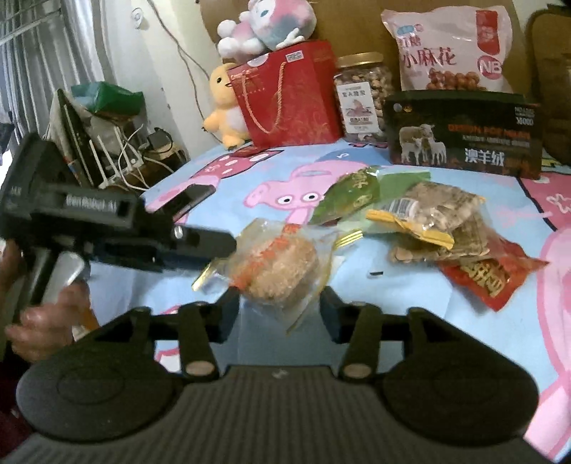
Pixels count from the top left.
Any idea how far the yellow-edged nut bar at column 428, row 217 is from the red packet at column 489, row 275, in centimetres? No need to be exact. 5 cm
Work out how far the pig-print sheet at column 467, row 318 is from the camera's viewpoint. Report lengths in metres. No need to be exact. 0.12 m
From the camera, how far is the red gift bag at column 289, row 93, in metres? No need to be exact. 0.44 m
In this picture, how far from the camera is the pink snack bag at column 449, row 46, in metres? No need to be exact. 0.27 m
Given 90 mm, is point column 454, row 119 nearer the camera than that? no
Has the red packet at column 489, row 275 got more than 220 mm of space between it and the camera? no
